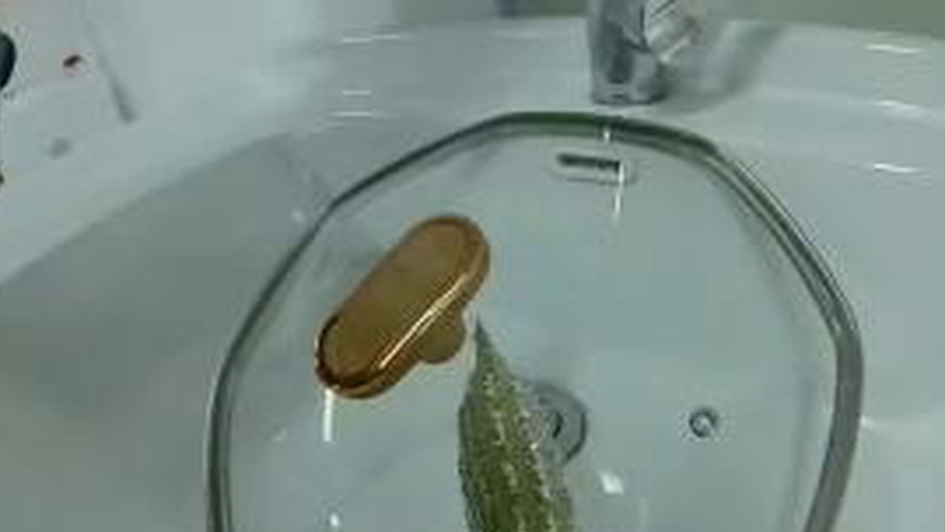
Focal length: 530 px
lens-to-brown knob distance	17.1 cm
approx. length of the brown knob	7.2 cm
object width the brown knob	4.1 cm
